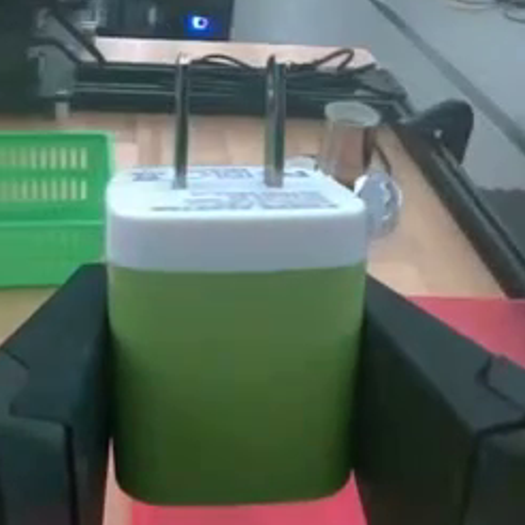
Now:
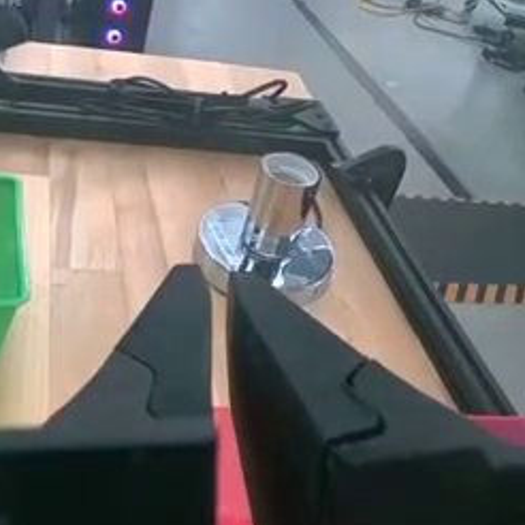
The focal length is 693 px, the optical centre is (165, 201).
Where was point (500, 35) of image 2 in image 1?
out of view
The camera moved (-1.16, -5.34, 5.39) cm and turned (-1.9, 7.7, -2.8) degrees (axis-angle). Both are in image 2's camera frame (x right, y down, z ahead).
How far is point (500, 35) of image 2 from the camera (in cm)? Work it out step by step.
Match in image 1: out of view, so can't triangulate
Depth by eye ≈ 365.4 cm
